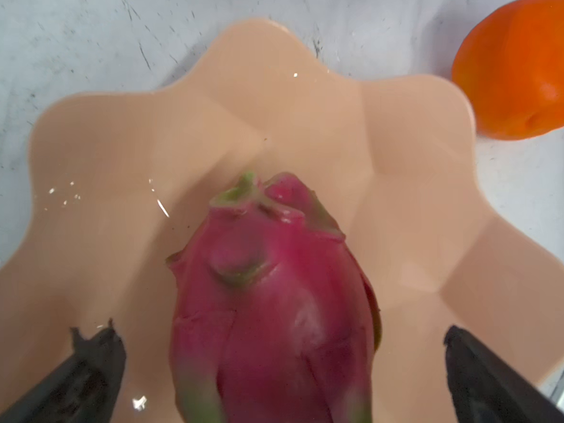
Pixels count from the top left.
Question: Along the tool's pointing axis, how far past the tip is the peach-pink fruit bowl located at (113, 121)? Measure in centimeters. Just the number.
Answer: 8.3

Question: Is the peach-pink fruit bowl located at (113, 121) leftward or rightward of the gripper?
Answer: left

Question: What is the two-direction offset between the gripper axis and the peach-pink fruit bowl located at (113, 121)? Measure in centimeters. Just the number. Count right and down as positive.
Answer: -7.9, -3.7

